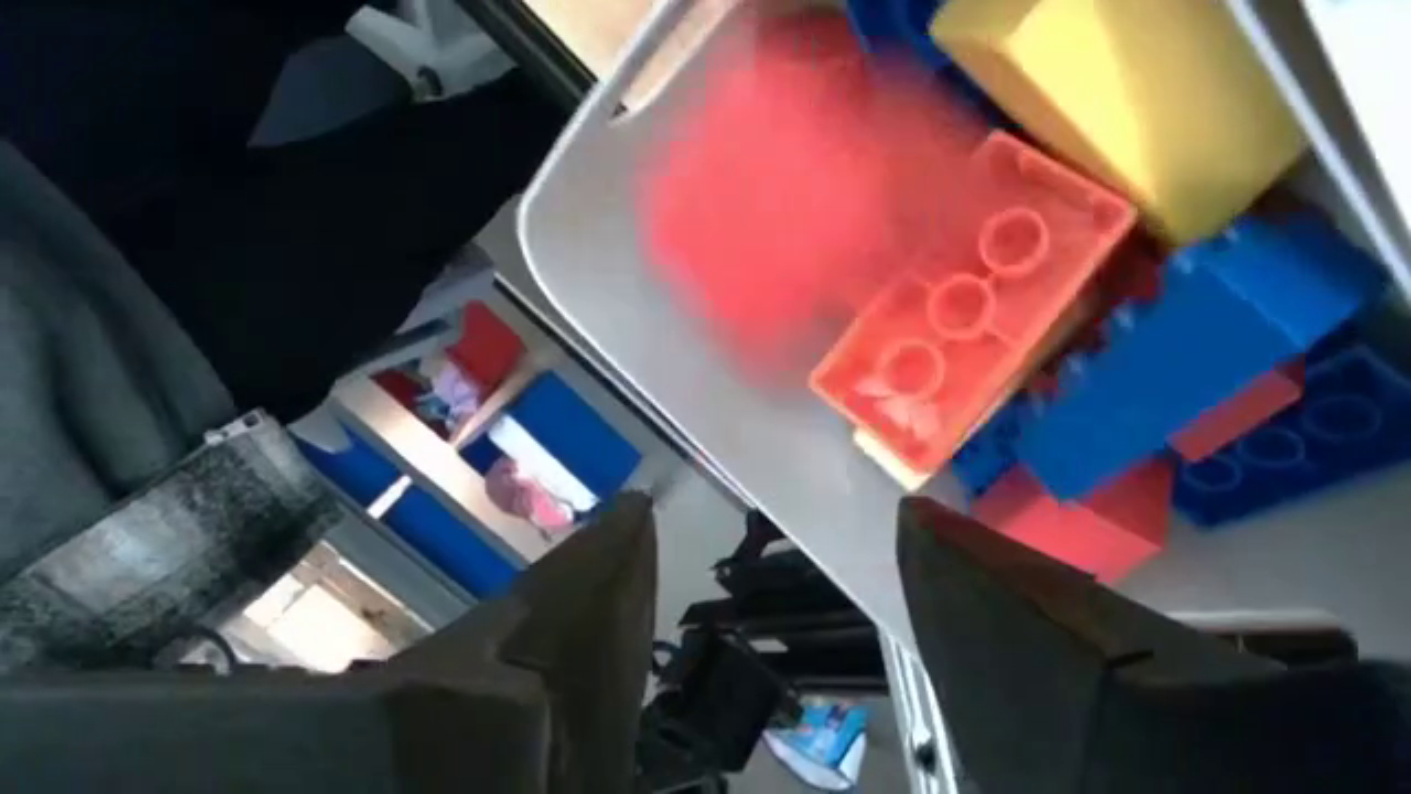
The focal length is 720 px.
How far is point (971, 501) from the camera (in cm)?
21.0
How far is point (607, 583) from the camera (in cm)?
7.6
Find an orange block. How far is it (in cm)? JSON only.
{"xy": [929, 362], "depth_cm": 15.6}
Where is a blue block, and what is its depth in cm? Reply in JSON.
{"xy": [1271, 283], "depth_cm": 11.9}
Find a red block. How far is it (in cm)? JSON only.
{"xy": [1275, 393], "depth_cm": 14.2}
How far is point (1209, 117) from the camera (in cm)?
11.3
